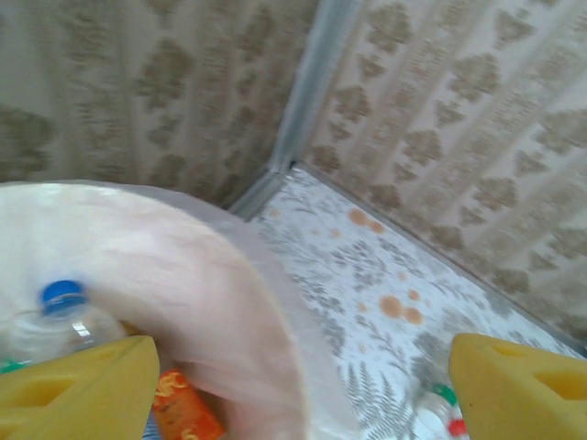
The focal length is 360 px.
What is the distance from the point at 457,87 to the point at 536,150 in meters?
0.147

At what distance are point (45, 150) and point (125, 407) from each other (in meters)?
0.248

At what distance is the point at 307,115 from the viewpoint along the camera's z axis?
663 millimetres

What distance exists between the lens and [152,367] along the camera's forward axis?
92 mm

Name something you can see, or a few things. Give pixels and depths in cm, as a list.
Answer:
- orange-labelled bottle (184,411): 31.7 cm
- blue-capped bottle (61,315): 28.8 cm

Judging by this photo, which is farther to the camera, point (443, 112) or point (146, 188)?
point (443, 112)

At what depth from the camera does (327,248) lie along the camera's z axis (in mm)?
623

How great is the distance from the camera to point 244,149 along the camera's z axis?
1.906ft

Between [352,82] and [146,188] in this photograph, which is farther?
[352,82]

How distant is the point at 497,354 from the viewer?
76 millimetres

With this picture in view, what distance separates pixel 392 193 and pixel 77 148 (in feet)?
1.793

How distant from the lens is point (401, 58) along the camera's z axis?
0.533 m

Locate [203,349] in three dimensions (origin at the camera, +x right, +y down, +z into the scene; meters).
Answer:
(-0.080, 0.110, 0.303)

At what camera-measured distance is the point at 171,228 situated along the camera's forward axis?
234 mm

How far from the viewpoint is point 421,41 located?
50.5cm

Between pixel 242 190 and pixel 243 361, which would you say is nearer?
pixel 243 361

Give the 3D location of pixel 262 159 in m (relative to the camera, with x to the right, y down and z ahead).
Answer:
(-0.065, -0.118, 0.688)

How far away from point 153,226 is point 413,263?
0.527m
